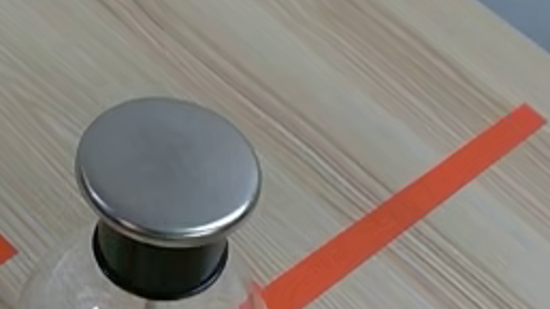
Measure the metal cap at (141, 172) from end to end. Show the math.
True size: about 4.8 cm
Endpoints: (75, 172), (259, 172)
Apparent size = 259 - 75 = 184 px
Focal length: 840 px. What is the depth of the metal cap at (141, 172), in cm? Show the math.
Distance from the camera = focal length * true size / apparent size = 840 * 4.8 / 184 = 21.9 cm
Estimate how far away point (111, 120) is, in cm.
22.7
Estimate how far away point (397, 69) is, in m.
0.520
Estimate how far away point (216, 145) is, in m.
0.231
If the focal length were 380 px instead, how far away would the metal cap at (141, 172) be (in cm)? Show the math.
Distance from the camera = focal length * true size / apparent size = 380 * 4.8 / 184 = 9.9 cm
